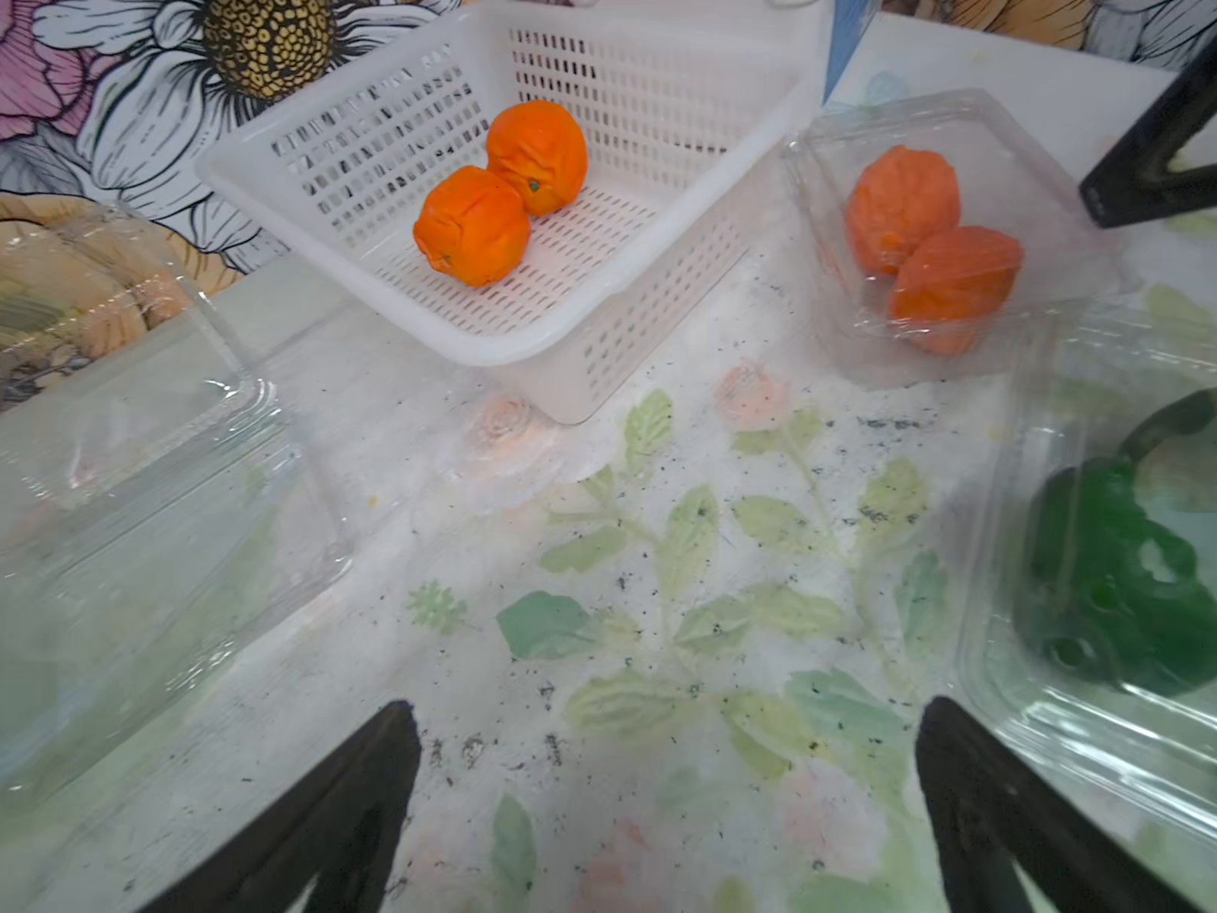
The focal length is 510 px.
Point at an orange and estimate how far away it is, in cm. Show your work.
Location: (474, 230)
Opposite edges: (452, 275), (497, 176)
Size in pixels = sqrt((497 - 452)^2 + (275 - 176)^2) = 109 px
Real size: about 7.0 cm
Depth = focal length * real size / size in pixels = 510 * 7.0 / 109 = 32.8 cm
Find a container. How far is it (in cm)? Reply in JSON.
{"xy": [1189, 644], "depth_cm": 15.7}
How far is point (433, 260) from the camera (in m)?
0.352
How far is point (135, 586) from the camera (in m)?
0.291
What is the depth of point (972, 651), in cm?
20.7
